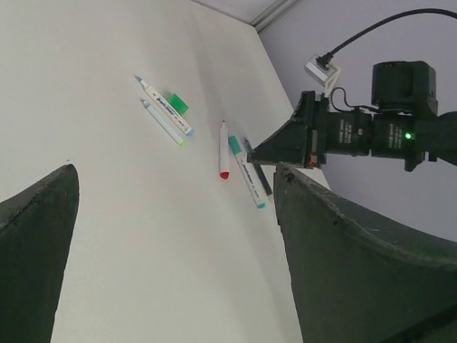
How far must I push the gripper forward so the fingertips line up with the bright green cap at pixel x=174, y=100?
That'd be 30.8 cm.

